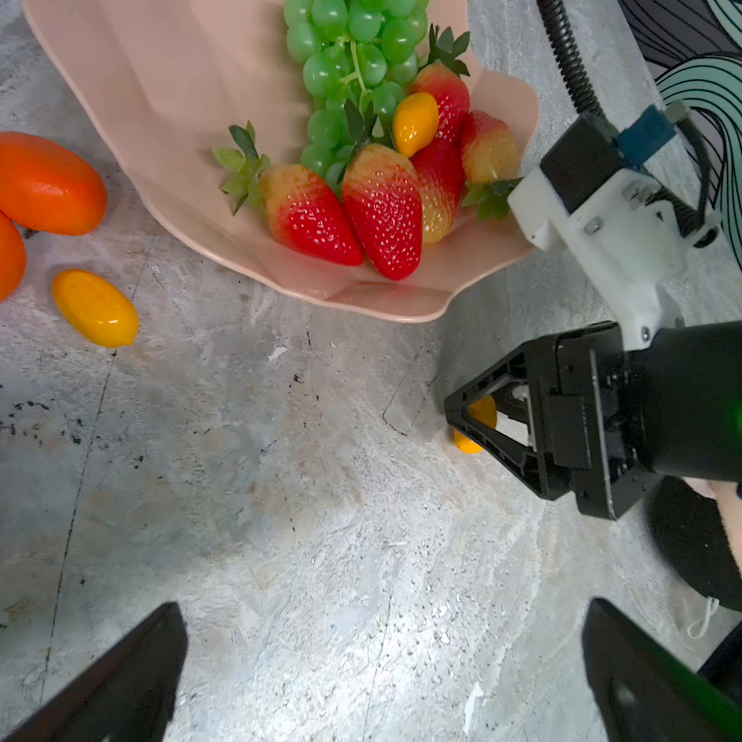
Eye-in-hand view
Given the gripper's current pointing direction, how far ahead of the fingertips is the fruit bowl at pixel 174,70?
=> 19.4 centimeters.
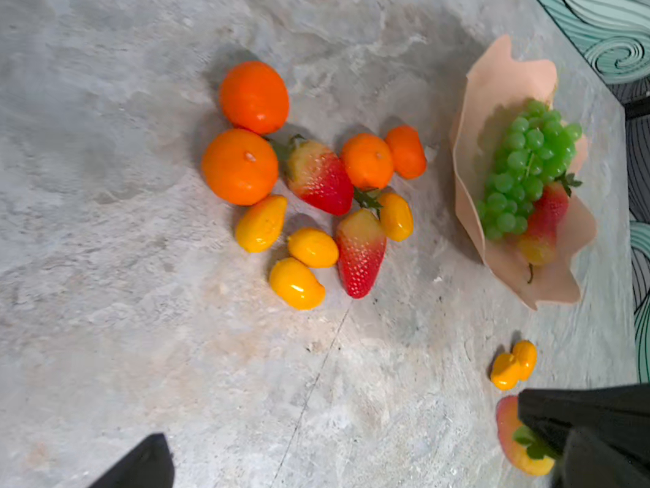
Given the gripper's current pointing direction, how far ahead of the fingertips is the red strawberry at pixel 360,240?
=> 19.3 centimeters.
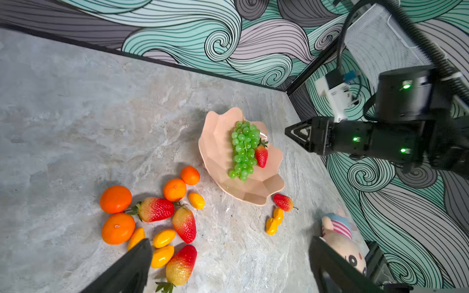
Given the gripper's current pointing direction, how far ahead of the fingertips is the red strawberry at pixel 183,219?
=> 15.6 centimeters.
